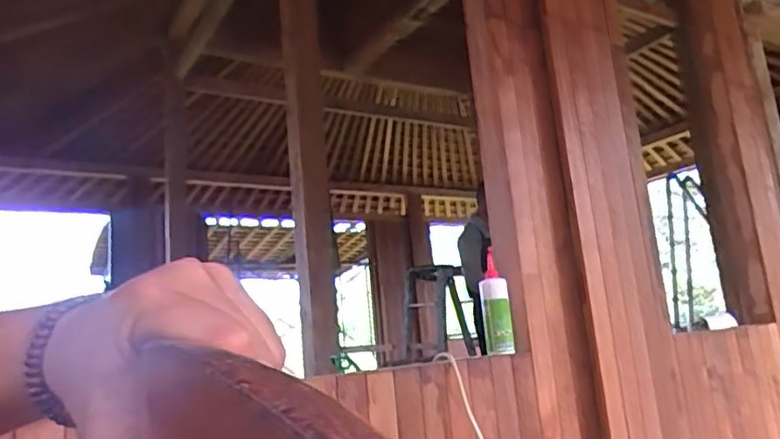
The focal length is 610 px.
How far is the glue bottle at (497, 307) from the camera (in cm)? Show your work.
Edges: (488, 247), (501, 354)
True span: about 28.1 cm
Span in pixels = sqrt((501 - 488)^2 + (354 - 247)^2) = 108 px
Distance = focal length * true span / span in pixels = 610 * 28.1 / 108 = 158.7 cm
